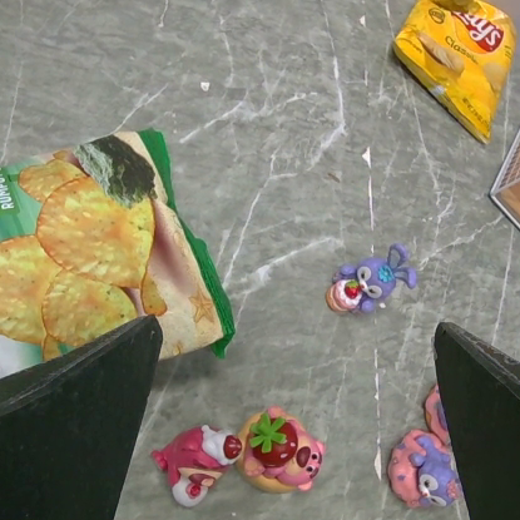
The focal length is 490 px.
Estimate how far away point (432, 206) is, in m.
0.539
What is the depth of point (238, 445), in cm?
29.1
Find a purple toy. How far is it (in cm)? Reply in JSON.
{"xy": [361, 286], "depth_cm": 41.2}
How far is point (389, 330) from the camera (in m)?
0.454
